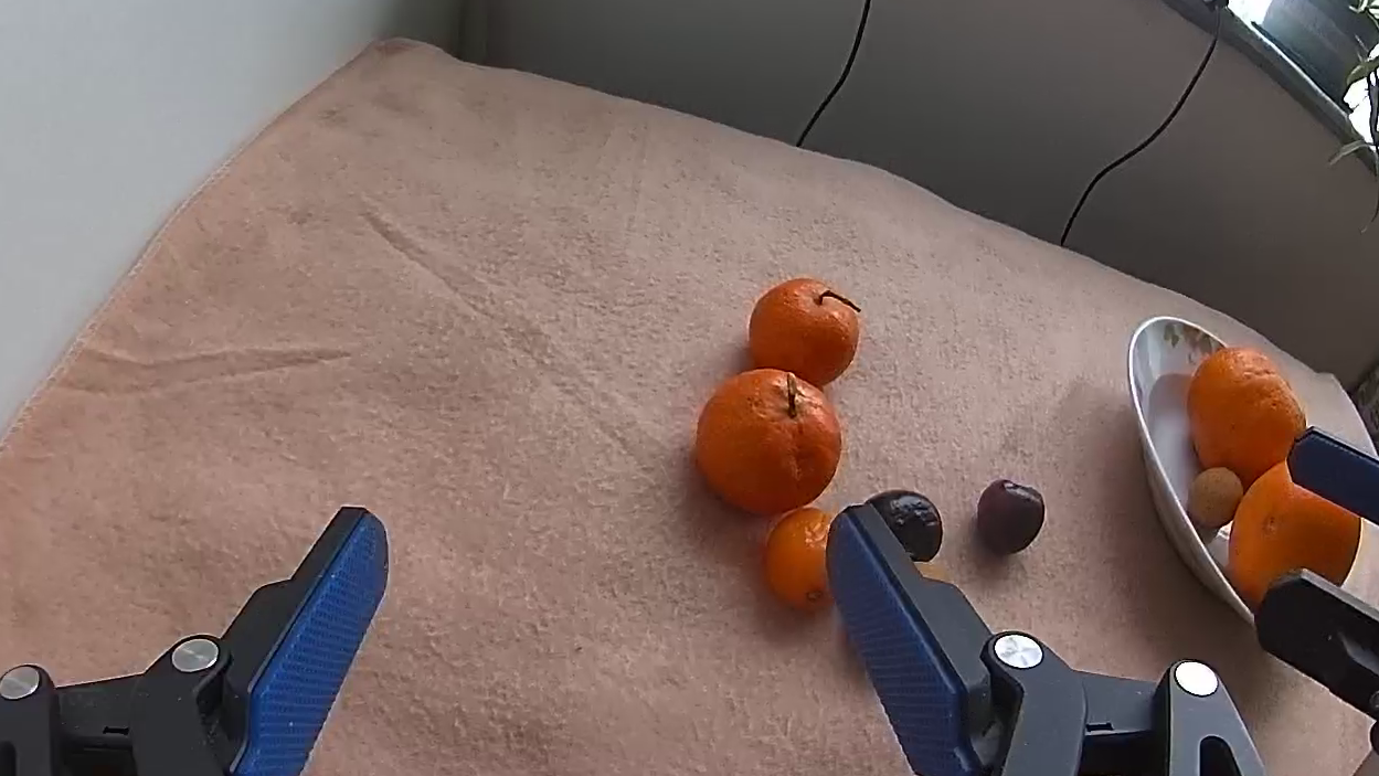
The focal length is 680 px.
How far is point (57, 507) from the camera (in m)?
0.135
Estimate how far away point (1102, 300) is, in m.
0.306
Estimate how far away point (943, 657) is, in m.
0.070
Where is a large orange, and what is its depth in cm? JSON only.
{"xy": [766, 428], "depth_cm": 17.4}
